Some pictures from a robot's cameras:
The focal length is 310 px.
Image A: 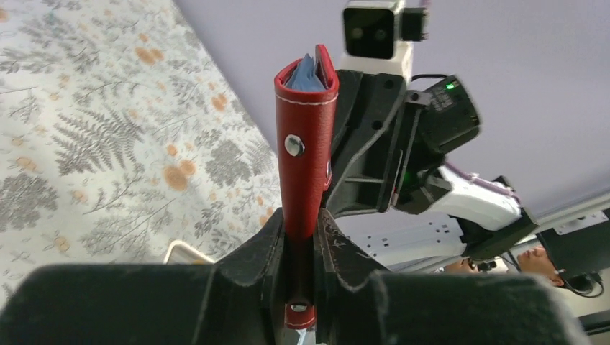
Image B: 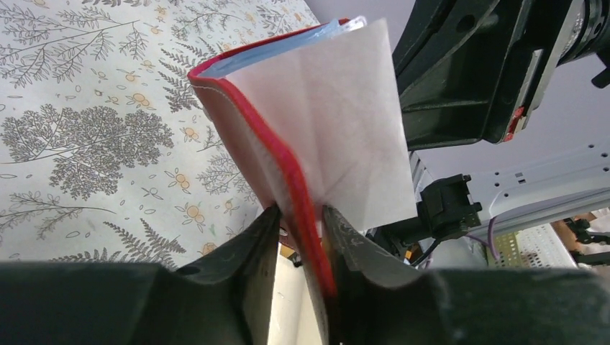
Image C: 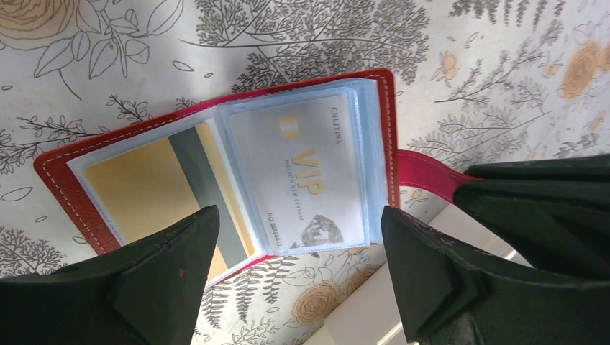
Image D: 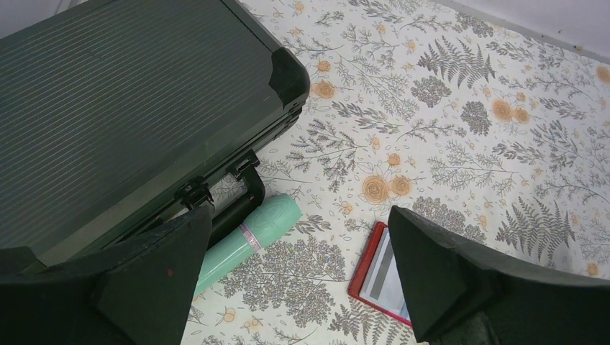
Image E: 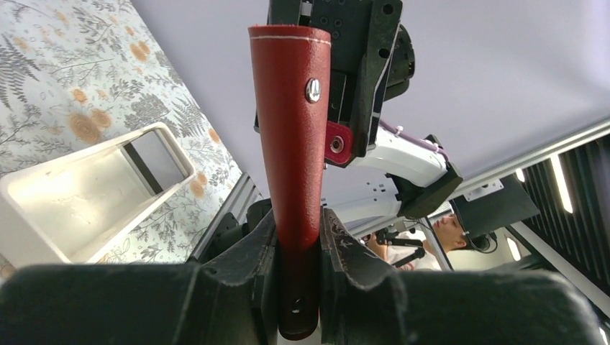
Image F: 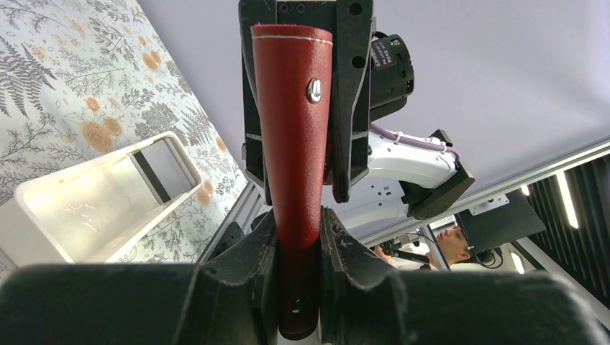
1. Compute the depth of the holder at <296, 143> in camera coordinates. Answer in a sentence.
It's about 8.9 cm away.
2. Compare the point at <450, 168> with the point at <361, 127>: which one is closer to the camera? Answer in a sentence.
The point at <361, 127> is closest.
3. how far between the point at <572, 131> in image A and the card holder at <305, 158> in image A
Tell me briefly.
About 87.1 cm, straight-line.
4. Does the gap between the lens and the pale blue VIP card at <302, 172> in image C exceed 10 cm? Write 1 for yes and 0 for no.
1
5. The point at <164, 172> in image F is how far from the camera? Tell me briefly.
Somewhere near 47.2 cm.
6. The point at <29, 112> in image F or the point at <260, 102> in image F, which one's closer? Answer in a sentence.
The point at <260, 102> in image F sits closer.
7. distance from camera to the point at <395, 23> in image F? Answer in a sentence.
The depth is 70.4 cm.
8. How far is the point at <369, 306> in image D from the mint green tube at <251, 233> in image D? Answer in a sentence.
They're about 18.0 cm apart.
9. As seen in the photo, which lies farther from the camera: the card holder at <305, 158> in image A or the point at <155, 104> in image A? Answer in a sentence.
That would be the point at <155, 104> in image A.
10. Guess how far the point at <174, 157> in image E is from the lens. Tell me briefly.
Roughly 48.0 cm.
